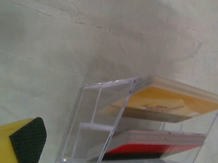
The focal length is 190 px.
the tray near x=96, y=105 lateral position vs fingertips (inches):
1.4 left
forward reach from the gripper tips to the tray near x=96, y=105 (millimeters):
64
